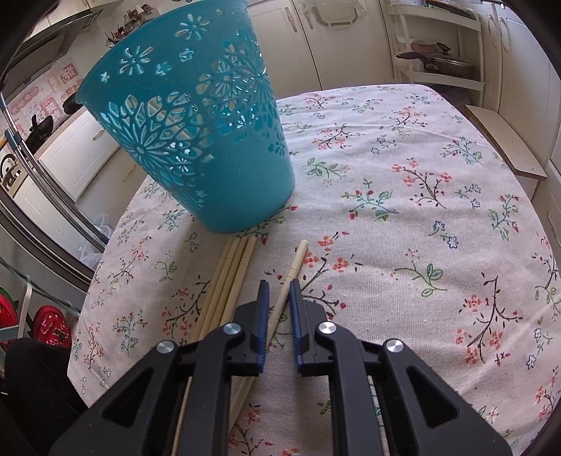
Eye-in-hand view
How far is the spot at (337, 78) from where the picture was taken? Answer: It's about 0.788 meters away.
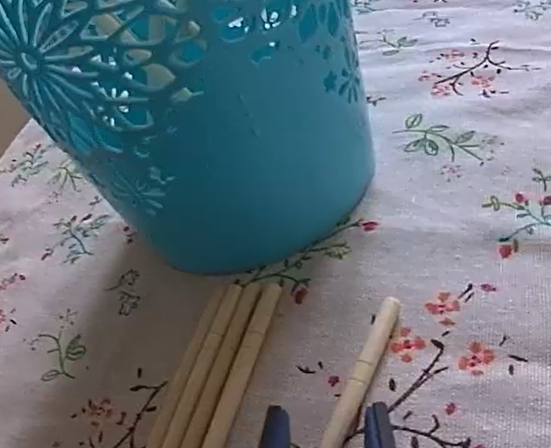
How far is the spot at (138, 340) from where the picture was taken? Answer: It's about 0.171 meters away.
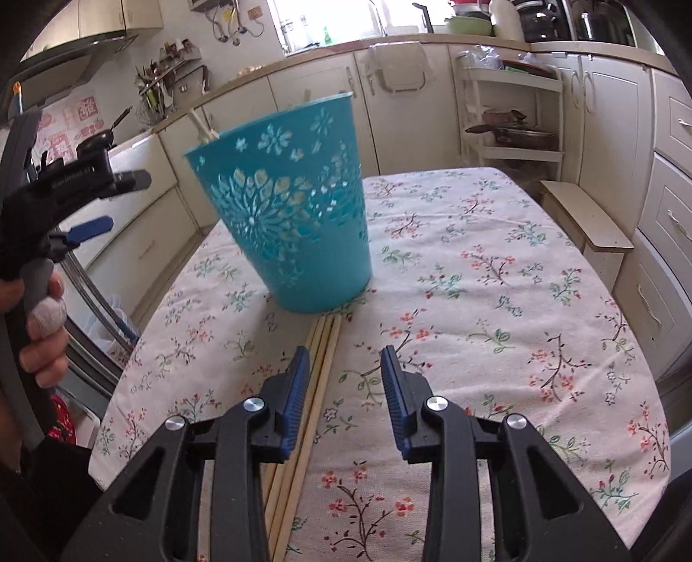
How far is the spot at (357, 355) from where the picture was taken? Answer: It's about 0.184 meters away.
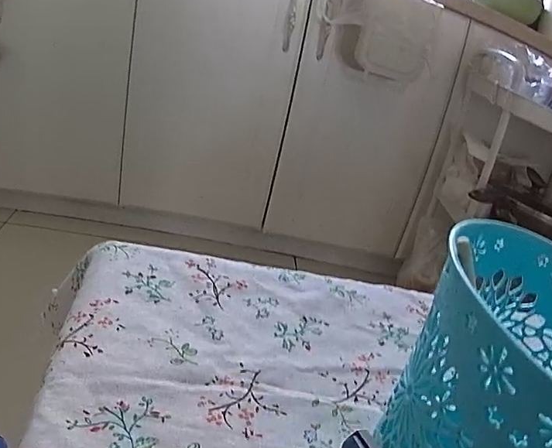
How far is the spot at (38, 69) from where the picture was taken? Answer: It's about 0.974 meters away.
